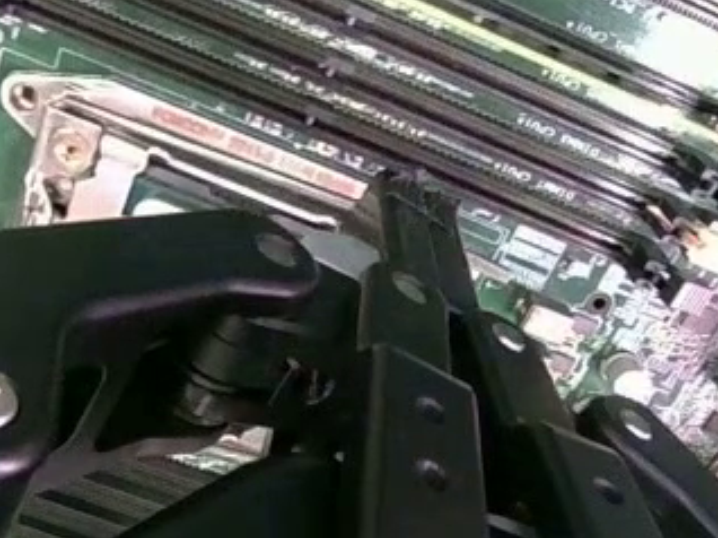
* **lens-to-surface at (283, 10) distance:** 0.164 m
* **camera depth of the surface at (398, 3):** 0.165 m
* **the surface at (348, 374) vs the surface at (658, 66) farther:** The surface at (658, 66)
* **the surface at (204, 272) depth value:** 0.102 m
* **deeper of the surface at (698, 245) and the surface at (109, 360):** The surface at (698, 245)
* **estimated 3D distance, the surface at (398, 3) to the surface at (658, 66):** 0.051 m
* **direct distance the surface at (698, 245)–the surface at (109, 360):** 0.120 m
